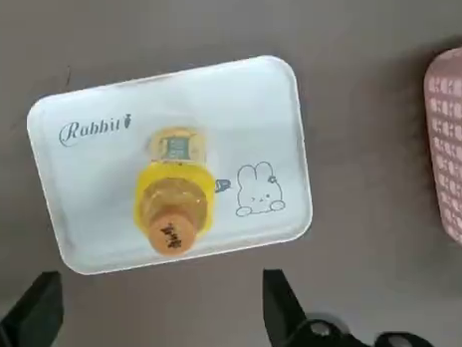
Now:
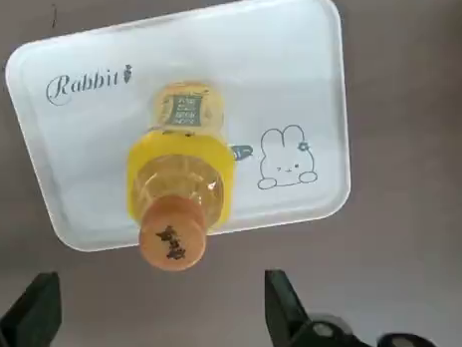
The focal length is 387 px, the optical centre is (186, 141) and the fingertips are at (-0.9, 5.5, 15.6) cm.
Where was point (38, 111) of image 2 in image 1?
[52, 151]
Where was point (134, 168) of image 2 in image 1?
[141, 188]
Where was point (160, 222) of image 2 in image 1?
[163, 221]
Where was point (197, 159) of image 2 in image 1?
[188, 181]
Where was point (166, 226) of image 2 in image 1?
[167, 224]
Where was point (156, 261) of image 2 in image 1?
[159, 251]
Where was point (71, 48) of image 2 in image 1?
[81, 100]
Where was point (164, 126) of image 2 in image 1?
[161, 159]
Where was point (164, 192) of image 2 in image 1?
[164, 203]
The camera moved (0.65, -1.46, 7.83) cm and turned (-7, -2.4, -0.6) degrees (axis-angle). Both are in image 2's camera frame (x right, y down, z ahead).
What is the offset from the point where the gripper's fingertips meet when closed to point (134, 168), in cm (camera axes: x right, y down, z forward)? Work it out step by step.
Same point in image 1: (141, 188)
Lens distortion: small
With the camera's turn undone = (141, 188) rotated by (7, 2.4, 0.6) degrees = (157, 140)
Disparity in y = 140 - 168 = -28 px
Pixels from centre = 140 - 141 = -1 px
Depth = (focal length · move down - pixels from centre · move ahead) / disparity = (387 · (-1.46) - (-1) · 7.83) / (-28) = (-565.02 - (-7.83)) / (-28) = -557.19 / (-28) = 19.9 cm
Right of the camera = (x - centre x) · depth / focal length = (134 - 186) · 19.9 / 387 = -2.7 cm
Down from the camera = (y - centre y) · depth / focal length = (168 - 141) · 19.9 / 387 = 1.4 cm
From the fingertips = (right, down, depth) - fingertips = (-2.7, 1.4, 19.9) - (-0.9, 5.5, 15.6) = (-1.8, -4.1, 4.3) cm
Would closing now pinch that exact spot? no
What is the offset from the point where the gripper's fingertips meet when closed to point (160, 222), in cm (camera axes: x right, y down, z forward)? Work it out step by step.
Same point in image 1: (163, 221)
Lens distortion: small
With the camera's turn undone = (163, 221) rotated by (7, 2.4, 0.6) degrees = (179, 172)
Disparity in y = 172 - 222 = -50 px
Pixels from centre = 172 - 141 = 31 px
Depth = (focal length · move down - pixels from centre · move ahead) / disparity = (387 · (-1.46) - 31 · 7.83) / (-50) = (-565.02 - 242.73) / (-50) = -807.75 / (-50) = 16.2 cm
Right of the camera = (x - centre x) · depth / focal length = (160 - 186) · 16.2 / 387 = -1.1 cm
Down from the camera = (y - centre y) · depth / focal length = (222 - 141) · 16.2 / 387 = 3.4 cm
From the fingertips = (right, down, depth) - fingertips = (-1.1, 3.4, 16.2) - (-0.9, 5.5, 15.6) = (-0.2, -2.1, 0.6) cm
Would closing now pinch that exact spot? no
